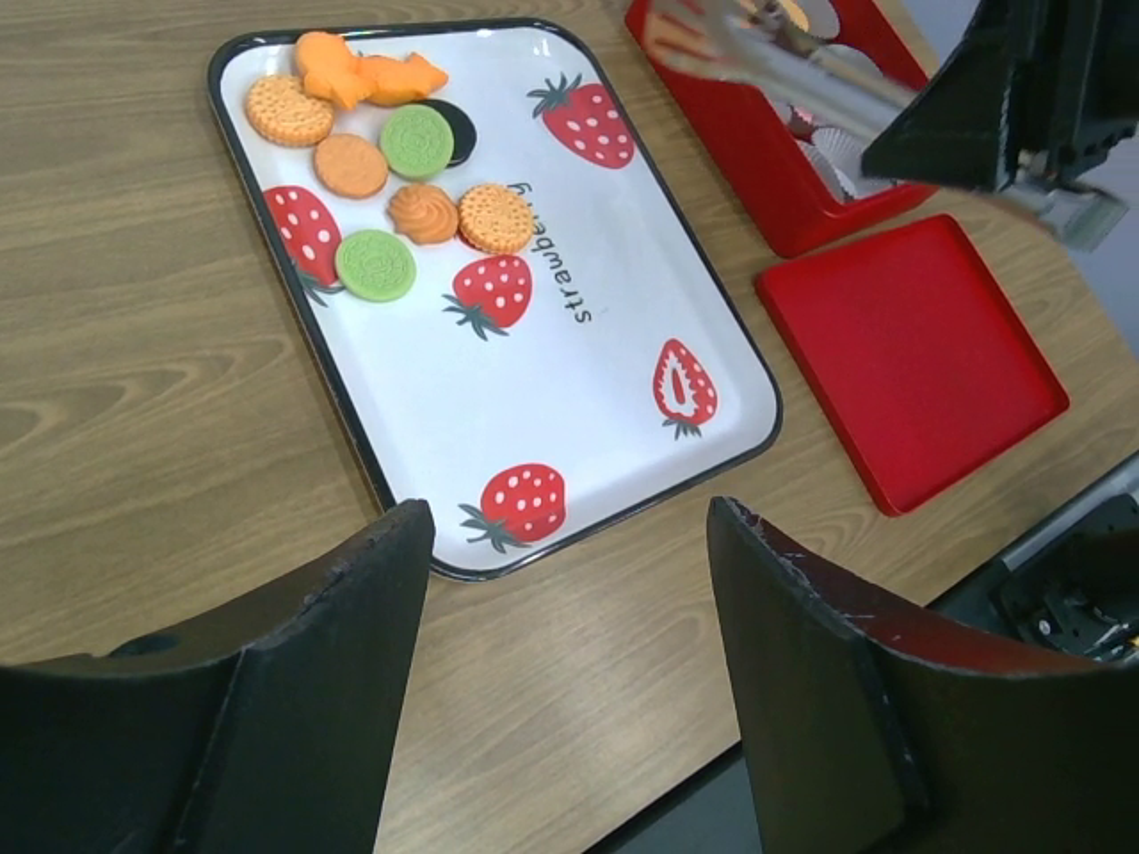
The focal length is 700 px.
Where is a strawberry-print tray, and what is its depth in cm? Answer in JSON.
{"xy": [559, 401], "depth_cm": 41.5}
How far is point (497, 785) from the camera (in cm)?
33.5
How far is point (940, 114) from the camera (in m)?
0.309
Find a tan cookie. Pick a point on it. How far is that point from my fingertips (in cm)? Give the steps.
Where the fingertips would meet: at (566, 515), depth ~ 14.9 cm
Tan cookie: at (294, 120), depth ~ 40.0 cm
Forward = object depth - fingertip depth = 40.0 - 14.9 = 25.1 cm
Right of the fingertips ~ -16.1 cm
Down from the fingertips ~ -19.9 cm
Total distance = sqrt(forward**2 + right**2 + down**2) = sqrt(25.1**2 + (-16.1)**2 + (-19.9)**2) = 35.9 cm
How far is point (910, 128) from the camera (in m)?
0.323
